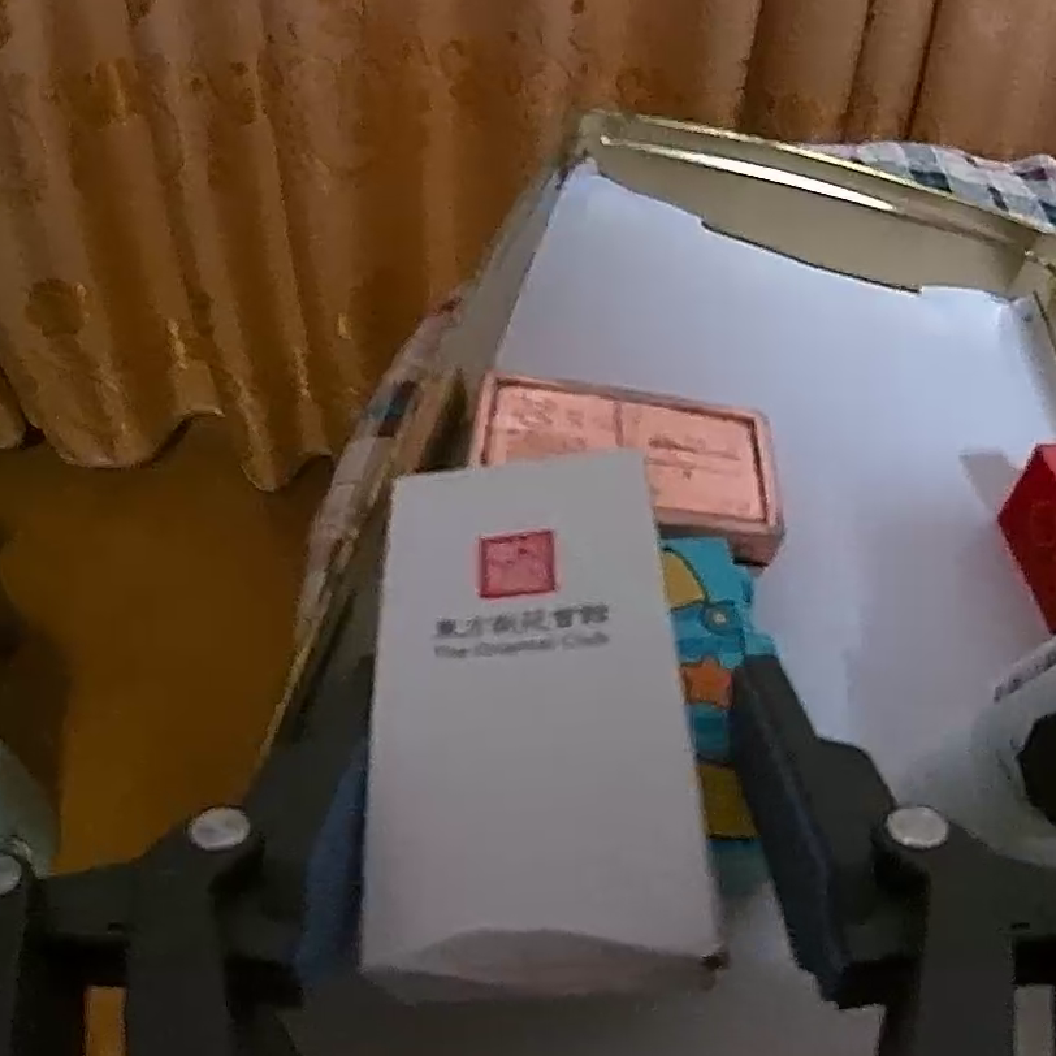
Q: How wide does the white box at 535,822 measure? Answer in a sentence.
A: Width-wise, the white box at 535,822 comes in at 4.0cm.
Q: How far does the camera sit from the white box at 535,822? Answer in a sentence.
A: From the lens, the white box at 535,822 is about 8.8cm away.
